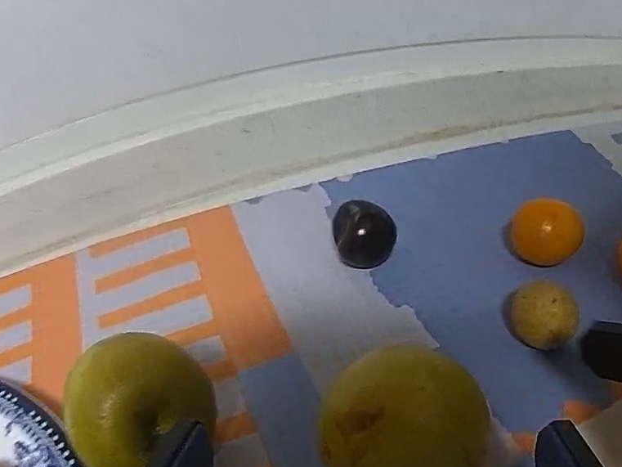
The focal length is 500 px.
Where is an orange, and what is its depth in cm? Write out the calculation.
Pixel: (544, 226)
Edges: (547, 198), (547, 266)
Size in pixels = 266 − 198 = 68 px
True size ≈ 3.1 cm
Distance = focal length × true size ÷ size in pixels = 500 × 3.1 ÷ 68 = 22.8 cm
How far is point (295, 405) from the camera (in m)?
0.173
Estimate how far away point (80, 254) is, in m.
0.226
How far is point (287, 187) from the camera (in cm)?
26.8
